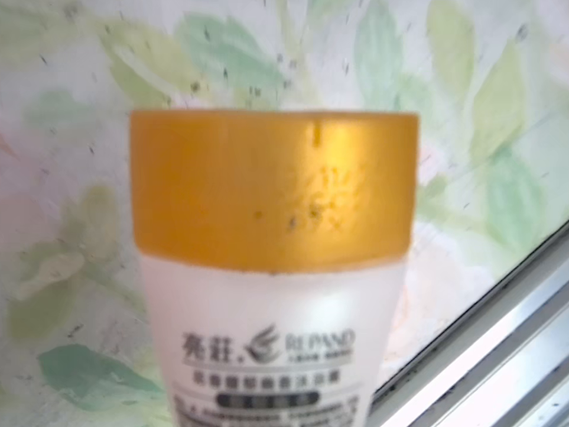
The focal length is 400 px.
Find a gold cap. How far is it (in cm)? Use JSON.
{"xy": [275, 193], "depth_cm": 4.9}
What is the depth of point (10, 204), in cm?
15.1
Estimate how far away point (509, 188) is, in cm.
18.6
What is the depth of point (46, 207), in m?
0.153
